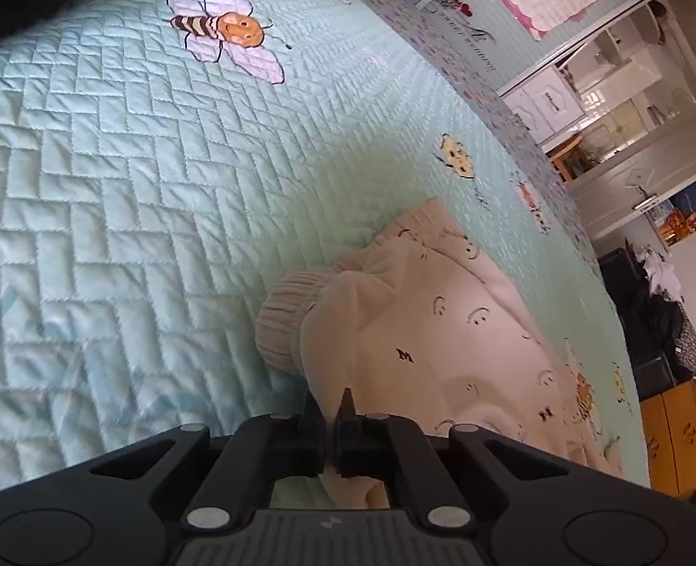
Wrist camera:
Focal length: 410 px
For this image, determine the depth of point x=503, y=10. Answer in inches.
70.5 in
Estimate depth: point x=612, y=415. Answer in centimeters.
55.7 cm
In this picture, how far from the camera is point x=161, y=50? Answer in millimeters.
226 mm
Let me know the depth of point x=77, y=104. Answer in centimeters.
16.4 cm
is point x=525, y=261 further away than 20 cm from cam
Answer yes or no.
yes
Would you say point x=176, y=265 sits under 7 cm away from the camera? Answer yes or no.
no
